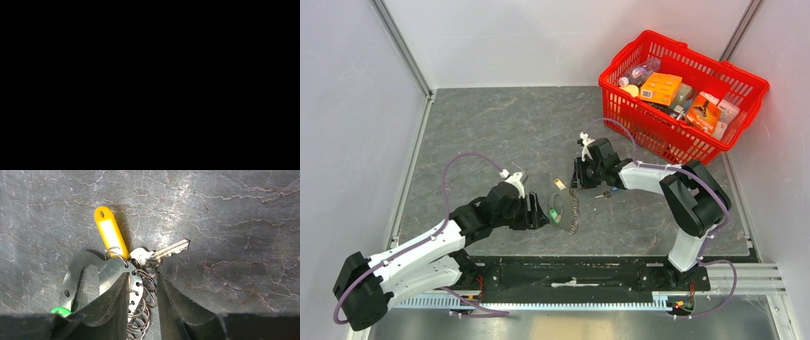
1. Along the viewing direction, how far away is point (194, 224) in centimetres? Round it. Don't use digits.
thirteen centimetres
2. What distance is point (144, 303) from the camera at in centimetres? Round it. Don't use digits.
seventeen centimetres
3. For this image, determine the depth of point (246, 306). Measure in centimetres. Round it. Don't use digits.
thirteen centimetres
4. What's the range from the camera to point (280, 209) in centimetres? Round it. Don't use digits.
eleven centimetres
